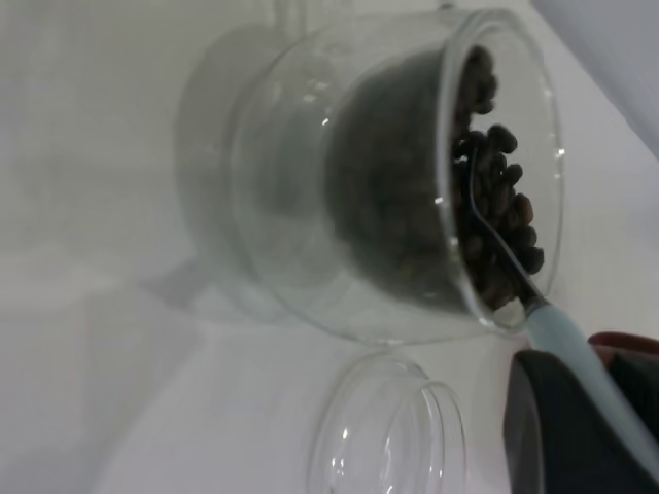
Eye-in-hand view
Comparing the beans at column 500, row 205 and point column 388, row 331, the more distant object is point column 388, row 331.
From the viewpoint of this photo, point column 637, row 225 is 66.1 centimeters away.
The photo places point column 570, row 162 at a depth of 47.9 centimeters.
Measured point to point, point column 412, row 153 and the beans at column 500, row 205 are 3.4 centimeters apart.
